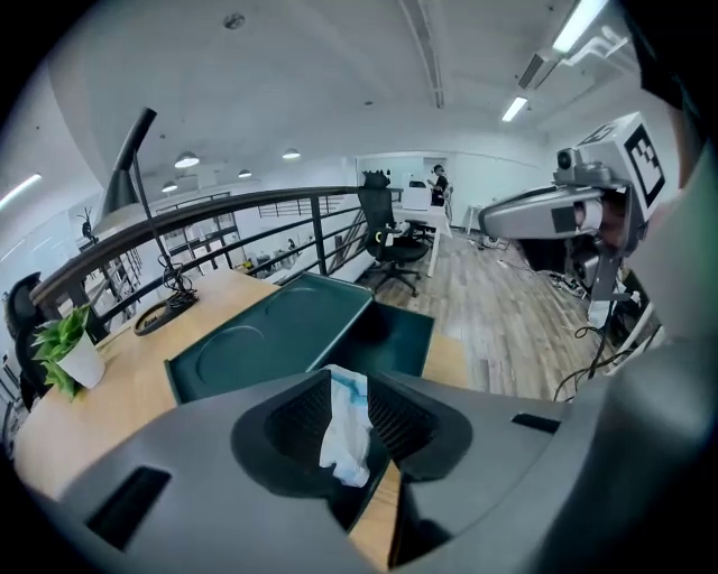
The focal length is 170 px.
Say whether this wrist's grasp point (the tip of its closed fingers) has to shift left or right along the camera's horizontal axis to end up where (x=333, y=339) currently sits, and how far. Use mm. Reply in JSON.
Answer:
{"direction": "left", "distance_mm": 33}

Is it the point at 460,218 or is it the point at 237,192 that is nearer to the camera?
the point at 460,218

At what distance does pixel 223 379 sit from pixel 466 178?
605.3 centimetres

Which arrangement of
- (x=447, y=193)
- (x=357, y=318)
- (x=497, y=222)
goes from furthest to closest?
(x=447, y=193), (x=357, y=318), (x=497, y=222)

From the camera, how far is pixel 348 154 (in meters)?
4.67

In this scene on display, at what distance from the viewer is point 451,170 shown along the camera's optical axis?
13.572ft

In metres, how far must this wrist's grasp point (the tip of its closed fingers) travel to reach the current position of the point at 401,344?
0.14

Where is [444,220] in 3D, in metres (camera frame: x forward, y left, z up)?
(1.663, -0.961, 0.733)

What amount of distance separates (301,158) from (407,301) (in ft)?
19.77

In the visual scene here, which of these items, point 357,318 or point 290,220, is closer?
point 357,318

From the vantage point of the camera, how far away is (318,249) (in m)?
1.40

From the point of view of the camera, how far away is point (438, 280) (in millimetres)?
1984

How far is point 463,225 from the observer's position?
14.756 ft

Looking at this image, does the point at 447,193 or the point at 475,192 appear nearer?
the point at 447,193

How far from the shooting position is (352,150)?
456.1cm

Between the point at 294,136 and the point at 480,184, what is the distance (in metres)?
5.70

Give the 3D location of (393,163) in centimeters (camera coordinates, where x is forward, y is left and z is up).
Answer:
(514.7, -128.5, 439.6)

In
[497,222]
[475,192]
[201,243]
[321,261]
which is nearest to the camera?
[497,222]

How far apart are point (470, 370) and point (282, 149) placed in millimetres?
6915

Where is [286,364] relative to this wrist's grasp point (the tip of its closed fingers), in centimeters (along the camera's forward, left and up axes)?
(3.9, 7.6, -2.2)

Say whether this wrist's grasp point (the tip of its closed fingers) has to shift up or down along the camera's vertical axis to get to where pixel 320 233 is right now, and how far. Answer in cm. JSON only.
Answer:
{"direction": "up", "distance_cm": 49.1}

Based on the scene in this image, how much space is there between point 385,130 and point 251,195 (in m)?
5.29

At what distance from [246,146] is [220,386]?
273.74 inches

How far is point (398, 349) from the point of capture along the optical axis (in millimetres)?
231

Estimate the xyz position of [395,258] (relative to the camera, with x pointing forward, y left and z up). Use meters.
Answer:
(1.559, -0.363, 0.271)

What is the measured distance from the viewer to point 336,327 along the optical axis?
0.19 metres

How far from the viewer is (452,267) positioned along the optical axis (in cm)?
229.3
